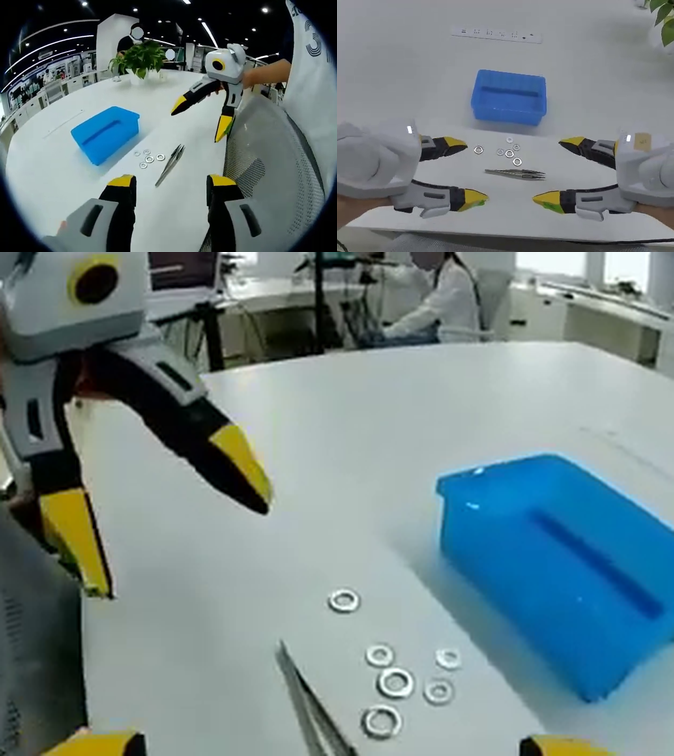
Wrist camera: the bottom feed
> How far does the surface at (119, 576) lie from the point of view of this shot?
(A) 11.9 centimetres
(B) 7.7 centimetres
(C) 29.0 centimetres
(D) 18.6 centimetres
(C)
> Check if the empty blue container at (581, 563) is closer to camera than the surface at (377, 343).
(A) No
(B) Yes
(B)
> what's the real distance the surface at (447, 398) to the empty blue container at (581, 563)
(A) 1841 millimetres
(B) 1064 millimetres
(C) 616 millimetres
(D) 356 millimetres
(D)
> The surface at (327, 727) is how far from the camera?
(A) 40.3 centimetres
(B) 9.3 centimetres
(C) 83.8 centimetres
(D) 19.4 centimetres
(D)
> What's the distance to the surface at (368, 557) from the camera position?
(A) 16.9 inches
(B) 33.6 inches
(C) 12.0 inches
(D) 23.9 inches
(C)
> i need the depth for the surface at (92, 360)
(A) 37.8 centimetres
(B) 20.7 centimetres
(B)
